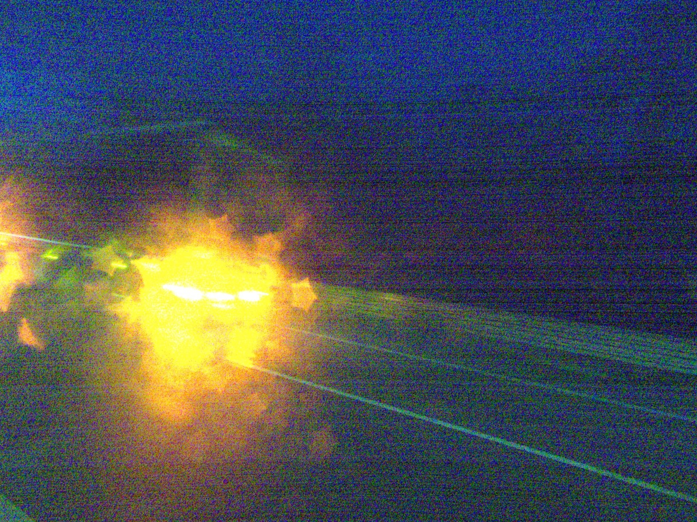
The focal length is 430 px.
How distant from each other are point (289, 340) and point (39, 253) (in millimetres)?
7463

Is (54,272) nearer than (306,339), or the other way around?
(306,339)

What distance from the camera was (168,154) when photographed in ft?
28.6

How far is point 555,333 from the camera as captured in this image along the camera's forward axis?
10784 millimetres

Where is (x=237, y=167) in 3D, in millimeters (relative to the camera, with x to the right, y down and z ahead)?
(-2074, -1670, 7959)

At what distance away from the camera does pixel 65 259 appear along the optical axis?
32.5 feet

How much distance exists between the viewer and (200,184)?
318 inches

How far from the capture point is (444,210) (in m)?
25.7

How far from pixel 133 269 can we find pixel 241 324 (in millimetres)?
2593

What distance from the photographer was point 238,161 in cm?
796

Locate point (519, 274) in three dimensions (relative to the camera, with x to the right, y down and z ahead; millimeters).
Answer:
(8435, 660, 21578)

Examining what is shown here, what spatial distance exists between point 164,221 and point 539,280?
63.6 feet

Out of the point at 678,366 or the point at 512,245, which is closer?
the point at 678,366

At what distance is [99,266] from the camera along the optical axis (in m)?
9.44

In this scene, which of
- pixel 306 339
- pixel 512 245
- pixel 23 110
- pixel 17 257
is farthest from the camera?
pixel 512 245

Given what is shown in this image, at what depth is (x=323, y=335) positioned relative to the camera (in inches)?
401

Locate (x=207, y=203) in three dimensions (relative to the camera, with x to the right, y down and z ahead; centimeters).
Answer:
(-266, -104, 801)

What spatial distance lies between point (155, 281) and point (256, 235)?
2.51 metres

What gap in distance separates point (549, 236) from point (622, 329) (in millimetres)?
12129

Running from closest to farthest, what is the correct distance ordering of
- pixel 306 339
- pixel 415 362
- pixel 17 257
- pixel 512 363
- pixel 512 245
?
pixel 415 362, pixel 306 339, pixel 512 363, pixel 17 257, pixel 512 245

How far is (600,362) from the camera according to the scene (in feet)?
33.9

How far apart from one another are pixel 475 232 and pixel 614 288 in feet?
28.4
